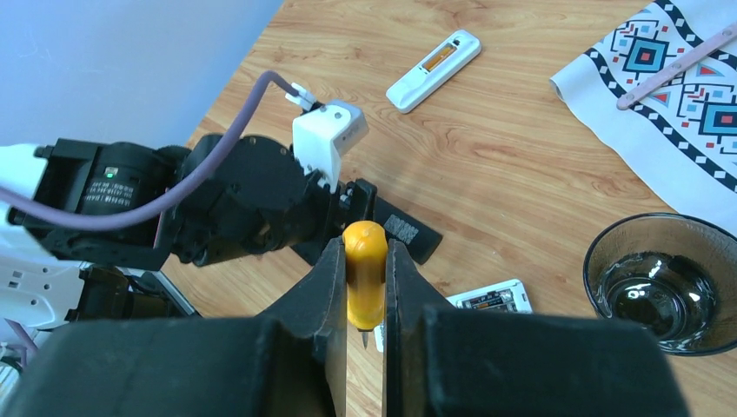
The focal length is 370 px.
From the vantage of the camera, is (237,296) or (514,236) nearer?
(514,236)

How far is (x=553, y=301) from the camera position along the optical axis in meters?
0.33

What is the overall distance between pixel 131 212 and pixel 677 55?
0.49m

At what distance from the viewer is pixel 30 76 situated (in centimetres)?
57.7

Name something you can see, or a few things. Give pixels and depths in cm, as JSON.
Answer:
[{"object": "yellow-handled screwdriver", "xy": [365, 281], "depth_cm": 13.0}]

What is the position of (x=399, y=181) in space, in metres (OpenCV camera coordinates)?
(0.043, -0.031, 0.459)

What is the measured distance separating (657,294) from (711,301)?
0.05 meters

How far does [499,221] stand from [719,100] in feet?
0.70

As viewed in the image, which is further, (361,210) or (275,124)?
(275,124)

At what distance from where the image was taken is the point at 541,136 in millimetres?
396

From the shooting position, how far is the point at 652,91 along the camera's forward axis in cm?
35.2

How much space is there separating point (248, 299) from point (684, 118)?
51.3cm

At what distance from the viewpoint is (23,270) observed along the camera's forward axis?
0.37m

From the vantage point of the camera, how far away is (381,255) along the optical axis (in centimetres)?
12.5

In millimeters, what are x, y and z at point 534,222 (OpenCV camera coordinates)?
(167, 16, 364)

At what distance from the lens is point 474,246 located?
0.38 meters

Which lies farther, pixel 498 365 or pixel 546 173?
pixel 546 173

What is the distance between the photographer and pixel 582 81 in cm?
37.8
